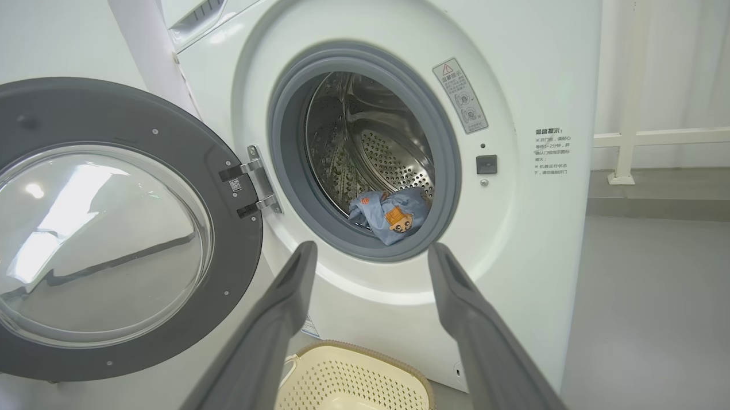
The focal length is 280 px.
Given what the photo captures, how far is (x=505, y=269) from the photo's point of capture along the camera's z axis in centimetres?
33.4

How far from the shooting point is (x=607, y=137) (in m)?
0.845

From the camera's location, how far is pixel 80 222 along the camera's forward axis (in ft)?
1.115

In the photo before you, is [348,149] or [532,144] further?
[348,149]

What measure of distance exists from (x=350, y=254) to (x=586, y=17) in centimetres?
42.4

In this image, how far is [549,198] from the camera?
0.274 m

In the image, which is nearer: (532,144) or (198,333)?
(532,144)

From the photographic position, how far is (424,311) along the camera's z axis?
438 mm

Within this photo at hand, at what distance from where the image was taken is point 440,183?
1.118 ft

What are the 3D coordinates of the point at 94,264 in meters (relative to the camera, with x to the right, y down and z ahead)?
(-0.355, 0.078, 0.355)

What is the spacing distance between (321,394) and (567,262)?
1.602 feet

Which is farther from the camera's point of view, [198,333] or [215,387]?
[198,333]

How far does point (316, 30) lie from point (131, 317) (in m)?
0.477

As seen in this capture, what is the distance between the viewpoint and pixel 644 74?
762 millimetres

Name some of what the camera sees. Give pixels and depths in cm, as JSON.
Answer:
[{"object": "white railing", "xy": [634, 141], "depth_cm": 82.5}]

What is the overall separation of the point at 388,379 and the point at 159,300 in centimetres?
38.9

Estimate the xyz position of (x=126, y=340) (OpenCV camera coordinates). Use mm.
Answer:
(-359, 204, 408)

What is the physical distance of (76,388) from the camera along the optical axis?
0.745 m
